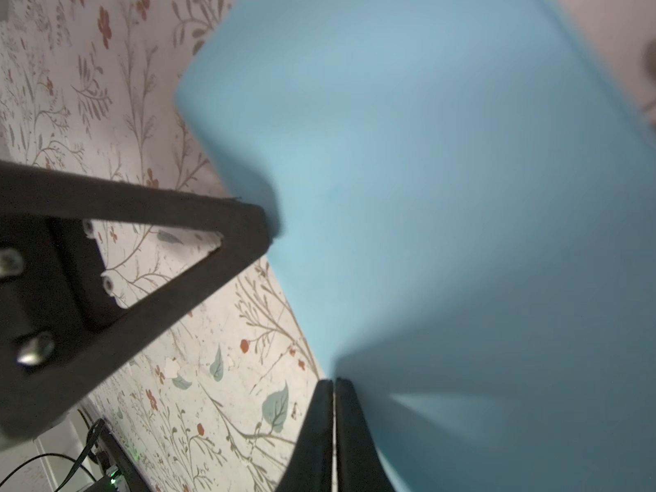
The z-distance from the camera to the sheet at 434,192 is 6.5 centimetres.
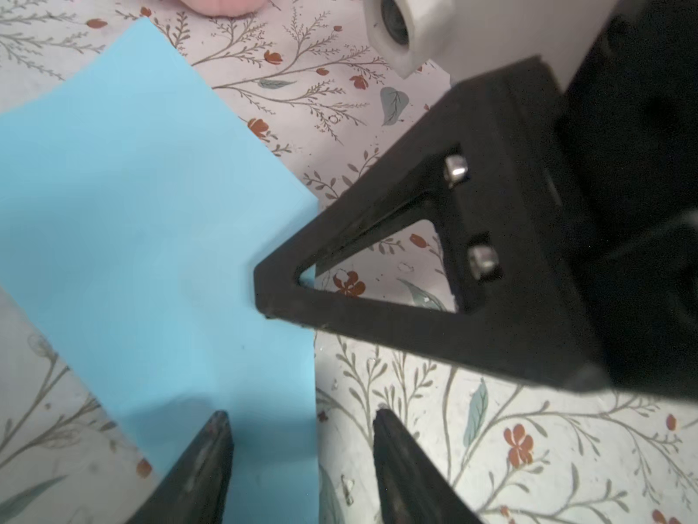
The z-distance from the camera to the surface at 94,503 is 8.2 centimetres.
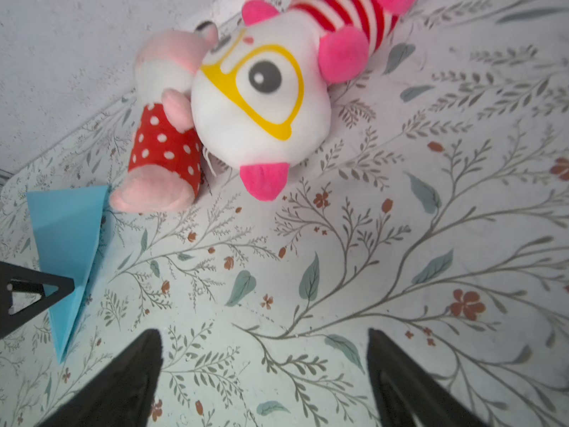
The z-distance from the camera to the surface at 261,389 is 17.1 centimetres.
